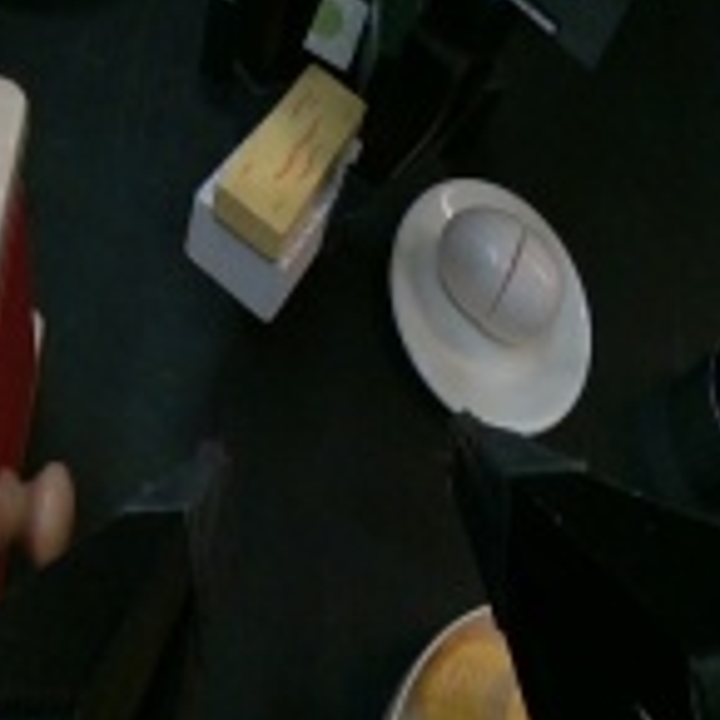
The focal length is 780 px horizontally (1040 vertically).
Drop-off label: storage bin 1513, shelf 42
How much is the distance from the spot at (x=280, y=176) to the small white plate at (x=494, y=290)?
0.116 m
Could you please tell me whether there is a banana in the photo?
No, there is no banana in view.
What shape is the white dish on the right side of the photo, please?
It looks oval.
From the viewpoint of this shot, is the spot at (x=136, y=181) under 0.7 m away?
yes
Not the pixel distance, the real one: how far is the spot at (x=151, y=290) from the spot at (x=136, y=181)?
0.038 m
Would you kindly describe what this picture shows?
Between two dark gripper fingers, a dark surface holds a yellow block on a white block, a rounded pale object with a dark line across it on a white dish, a partly visible dish with something yellow-orange, and a red object at the left edge.
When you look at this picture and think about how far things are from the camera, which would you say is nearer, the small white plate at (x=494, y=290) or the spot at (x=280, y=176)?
the spot at (x=280, y=176)
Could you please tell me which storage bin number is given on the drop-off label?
Storage bin 1513.
